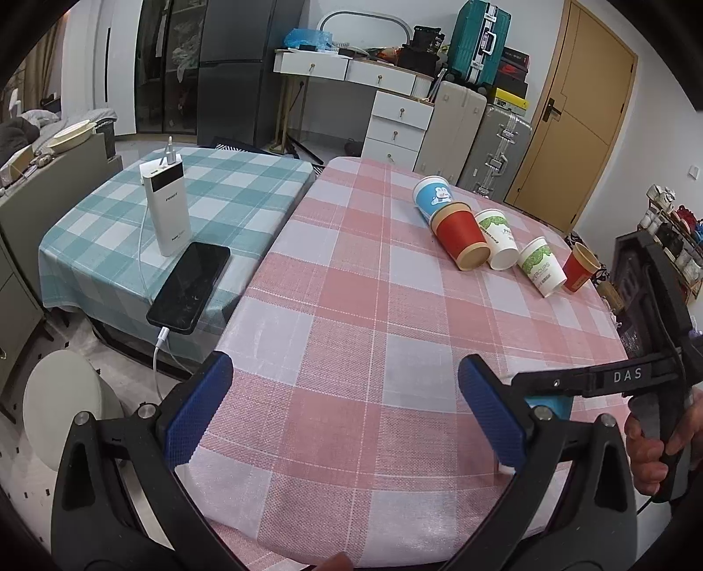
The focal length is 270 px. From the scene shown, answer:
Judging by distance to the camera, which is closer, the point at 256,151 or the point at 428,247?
the point at 428,247

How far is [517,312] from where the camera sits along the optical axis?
1.076 feet

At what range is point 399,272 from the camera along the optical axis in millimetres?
338

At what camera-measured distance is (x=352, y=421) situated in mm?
195

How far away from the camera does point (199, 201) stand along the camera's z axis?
21.04 inches

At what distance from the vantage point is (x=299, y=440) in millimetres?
176

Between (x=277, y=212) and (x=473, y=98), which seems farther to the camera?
(x=473, y=98)

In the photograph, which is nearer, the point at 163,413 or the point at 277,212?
the point at 163,413

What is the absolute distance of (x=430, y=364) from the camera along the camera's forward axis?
0.248 m

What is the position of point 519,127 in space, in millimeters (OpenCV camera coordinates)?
(1131, -974, 1283)

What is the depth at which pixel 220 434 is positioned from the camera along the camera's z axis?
16.5 centimetres

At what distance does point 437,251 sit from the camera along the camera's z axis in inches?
15.38

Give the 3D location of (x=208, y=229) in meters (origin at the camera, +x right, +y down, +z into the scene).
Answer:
(-0.262, -0.093, 0.468)

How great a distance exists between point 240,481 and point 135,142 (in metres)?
3.225

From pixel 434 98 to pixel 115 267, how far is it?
1.795m

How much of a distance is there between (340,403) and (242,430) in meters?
0.083

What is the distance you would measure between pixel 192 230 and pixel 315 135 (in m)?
2.034

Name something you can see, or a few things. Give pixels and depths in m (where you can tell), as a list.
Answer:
- black phone (189,287): 0.351 m
- small red cup (580,268)
- white power bank (164,215): 0.360 m
- teal checked table (228,197): 0.560 m
